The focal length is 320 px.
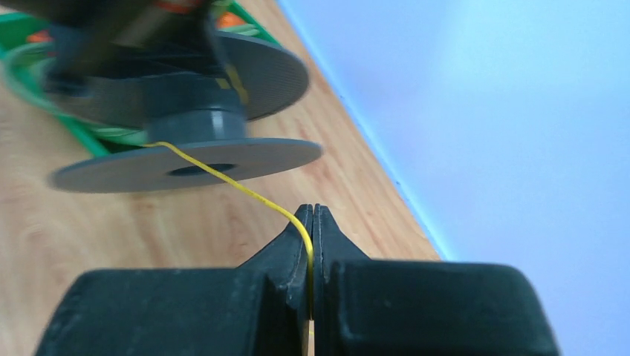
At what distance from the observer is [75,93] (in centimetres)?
14.1

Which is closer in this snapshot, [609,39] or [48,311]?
[48,311]

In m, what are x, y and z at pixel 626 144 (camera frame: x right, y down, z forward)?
(0.391, -0.039, 0.392)

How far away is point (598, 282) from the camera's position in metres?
0.451

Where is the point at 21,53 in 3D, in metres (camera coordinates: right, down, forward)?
(-0.329, -0.139, 0.357)

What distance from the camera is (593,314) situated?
0.467m

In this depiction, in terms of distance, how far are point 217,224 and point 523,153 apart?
46.3cm

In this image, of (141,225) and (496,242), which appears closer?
(141,225)

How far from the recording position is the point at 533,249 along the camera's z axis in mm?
505

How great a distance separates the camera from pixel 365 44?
2.089 ft

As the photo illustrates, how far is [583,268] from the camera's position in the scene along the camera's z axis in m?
0.460

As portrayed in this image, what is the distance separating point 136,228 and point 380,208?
1.307 ft

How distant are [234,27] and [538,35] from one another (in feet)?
1.487

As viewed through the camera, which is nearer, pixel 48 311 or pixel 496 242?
pixel 48 311

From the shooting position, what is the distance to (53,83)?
0.431 ft

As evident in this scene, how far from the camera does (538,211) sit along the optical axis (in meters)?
0.483

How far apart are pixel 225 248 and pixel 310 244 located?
1.188 feet

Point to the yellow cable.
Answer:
(245, 190)
